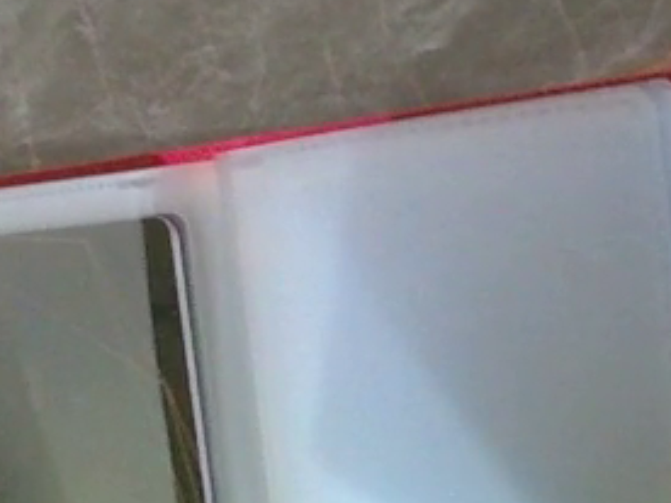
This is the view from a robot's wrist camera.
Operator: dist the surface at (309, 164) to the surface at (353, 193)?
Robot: 7 millimetres
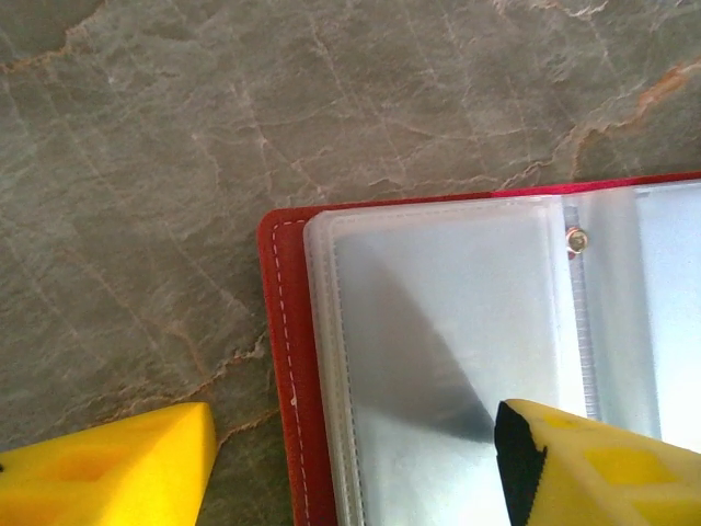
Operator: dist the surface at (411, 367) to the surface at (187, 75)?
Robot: 80 millimetres
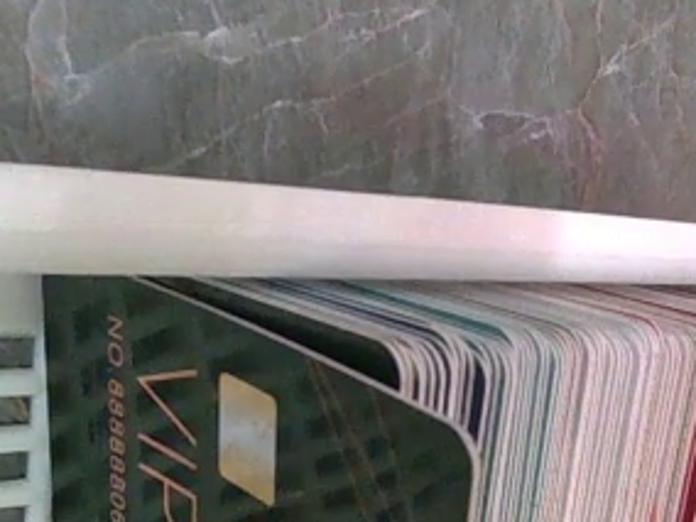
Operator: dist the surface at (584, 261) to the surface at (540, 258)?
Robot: 8 millimetres
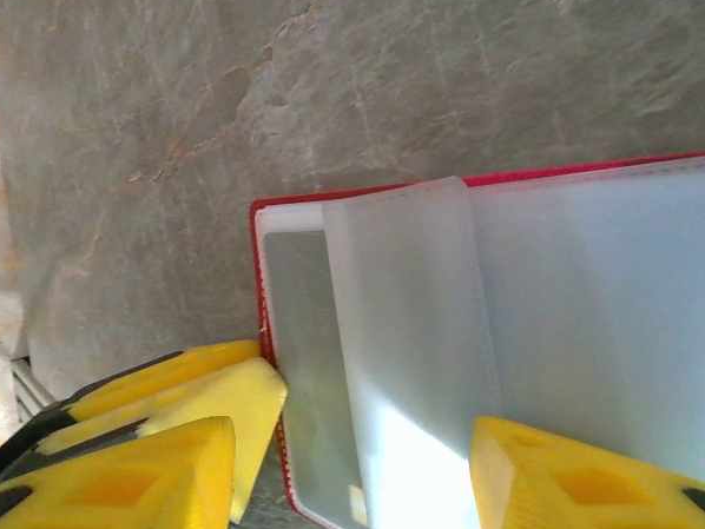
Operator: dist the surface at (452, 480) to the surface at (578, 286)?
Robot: 48 millimetres
